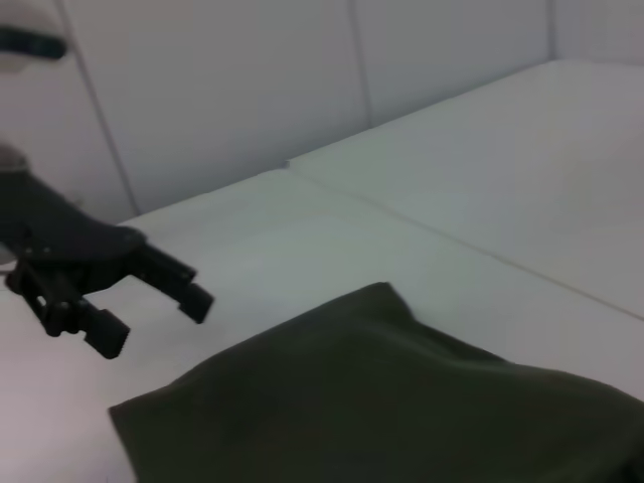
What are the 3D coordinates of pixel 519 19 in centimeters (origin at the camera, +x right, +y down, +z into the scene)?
(31.6, -37.0, 101.5)

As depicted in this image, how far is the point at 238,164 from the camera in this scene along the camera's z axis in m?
0.876

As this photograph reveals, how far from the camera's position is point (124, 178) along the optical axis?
0.808 m

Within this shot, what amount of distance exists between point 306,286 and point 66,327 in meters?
0.229

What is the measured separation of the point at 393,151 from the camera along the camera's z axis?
830mm

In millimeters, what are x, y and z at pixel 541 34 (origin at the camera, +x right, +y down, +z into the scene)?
(363, -356, 1047)

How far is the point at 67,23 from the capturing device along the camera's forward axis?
715 millimetres

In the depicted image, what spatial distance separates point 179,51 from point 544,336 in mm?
579

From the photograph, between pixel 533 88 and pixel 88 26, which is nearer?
pixel 88 26

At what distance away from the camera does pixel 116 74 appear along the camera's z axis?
0.758 metres

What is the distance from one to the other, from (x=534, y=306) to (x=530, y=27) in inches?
28.15

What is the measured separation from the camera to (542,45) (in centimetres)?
105.7

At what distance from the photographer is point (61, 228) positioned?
0.382 metres

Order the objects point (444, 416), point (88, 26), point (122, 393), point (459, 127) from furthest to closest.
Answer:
point (459, 127) > point (88, 26) > point (122, 393) > point (444, 416)

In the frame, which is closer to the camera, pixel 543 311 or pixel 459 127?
pixel 543 311

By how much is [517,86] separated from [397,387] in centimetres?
71.2

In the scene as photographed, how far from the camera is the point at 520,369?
1.343 feet

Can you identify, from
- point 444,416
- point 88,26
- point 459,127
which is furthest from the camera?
point 459,127

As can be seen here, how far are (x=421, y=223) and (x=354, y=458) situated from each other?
30.9 centimetres

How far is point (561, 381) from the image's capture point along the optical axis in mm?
395

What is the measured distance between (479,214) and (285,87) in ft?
1.250

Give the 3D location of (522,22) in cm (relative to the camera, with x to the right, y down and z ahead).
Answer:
(32.2, -36.6, 102.0)

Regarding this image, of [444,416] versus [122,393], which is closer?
[444,416]
